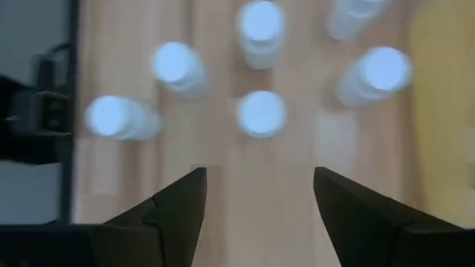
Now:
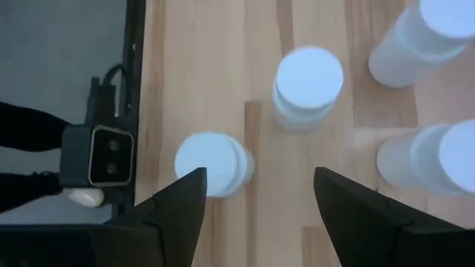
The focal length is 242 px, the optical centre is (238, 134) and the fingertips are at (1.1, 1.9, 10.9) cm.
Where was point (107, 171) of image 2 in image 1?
[48, 124]
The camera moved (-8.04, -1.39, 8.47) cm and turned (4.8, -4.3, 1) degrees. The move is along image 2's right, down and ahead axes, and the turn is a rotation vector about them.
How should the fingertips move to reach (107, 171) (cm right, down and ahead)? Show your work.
In image 1: (48, 124)
Lens distortion: small, but the parallax is too slight for a reliable depth
Depth by eye ≈ 17.6 cm
Right of the camera = (x − centre x) × depth / focal length = (107 − 238) × 17.6 / 242 = -9.5 cm
Down from the camera = (y − centre y) × depth / focal length = (171 − 134) × 17.6 / 242 = 2.7 cm
Offset = (right, down, depth) − fingertips = (-9.5, 2.7, 17.6) − (1.1, 1.9, 10.9) = (-10.6, 0.8, 6.7) cm
Would closing now pinch that exact spot? no
